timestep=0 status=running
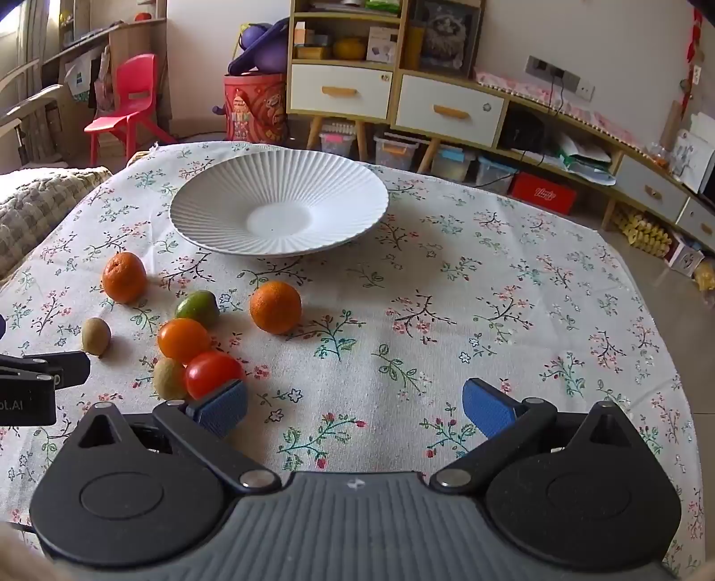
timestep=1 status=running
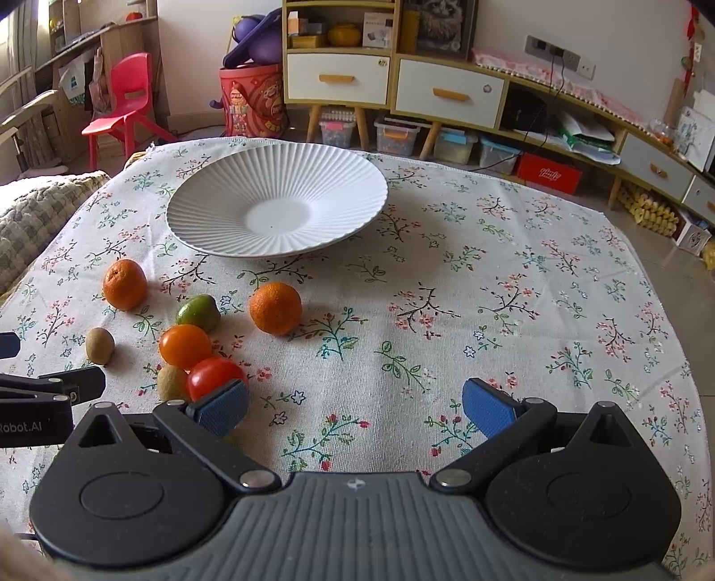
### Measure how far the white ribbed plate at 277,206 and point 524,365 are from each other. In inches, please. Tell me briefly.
roughly 10.7 inches

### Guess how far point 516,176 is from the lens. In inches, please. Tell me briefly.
Estimated at 44.5 inches.

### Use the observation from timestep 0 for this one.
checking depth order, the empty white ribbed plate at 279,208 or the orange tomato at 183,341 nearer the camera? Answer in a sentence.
The orange tomato sits closer.

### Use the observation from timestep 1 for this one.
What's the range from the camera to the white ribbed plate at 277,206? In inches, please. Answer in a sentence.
It's about 12.8 inches away.

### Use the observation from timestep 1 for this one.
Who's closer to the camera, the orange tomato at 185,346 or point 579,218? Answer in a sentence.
The orange tomato at 185,346 sits closer.

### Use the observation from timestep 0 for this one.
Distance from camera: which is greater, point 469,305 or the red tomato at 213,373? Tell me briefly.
Point 469,305.

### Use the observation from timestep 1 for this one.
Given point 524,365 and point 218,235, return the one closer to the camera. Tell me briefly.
Closer: point 524,365

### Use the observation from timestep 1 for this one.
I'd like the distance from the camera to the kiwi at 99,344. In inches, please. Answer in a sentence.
It's 7.4 inches away.

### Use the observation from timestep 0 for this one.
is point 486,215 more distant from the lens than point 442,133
no

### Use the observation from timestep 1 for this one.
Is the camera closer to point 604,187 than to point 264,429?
no

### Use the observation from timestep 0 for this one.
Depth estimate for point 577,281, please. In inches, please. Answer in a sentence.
I'd estimate 12.8 inches.

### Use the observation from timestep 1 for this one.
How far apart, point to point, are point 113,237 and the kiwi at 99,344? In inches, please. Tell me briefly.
Roughly 6.5 inches.

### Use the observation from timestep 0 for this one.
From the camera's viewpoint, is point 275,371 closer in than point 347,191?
yes

